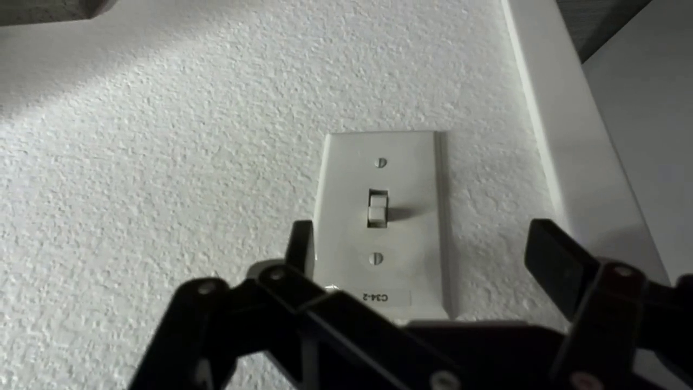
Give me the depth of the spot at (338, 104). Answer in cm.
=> Its depth is about 26 cm.
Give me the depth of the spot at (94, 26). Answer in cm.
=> Its depth is about 36 cm.
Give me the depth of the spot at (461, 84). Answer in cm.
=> Its depth is about 26 cm.
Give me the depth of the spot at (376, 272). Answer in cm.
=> Its depth is about 19 cm.
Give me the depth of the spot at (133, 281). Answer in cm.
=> Its depth is about 20 cm.
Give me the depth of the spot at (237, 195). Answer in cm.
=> Its depth is about 23 cm.
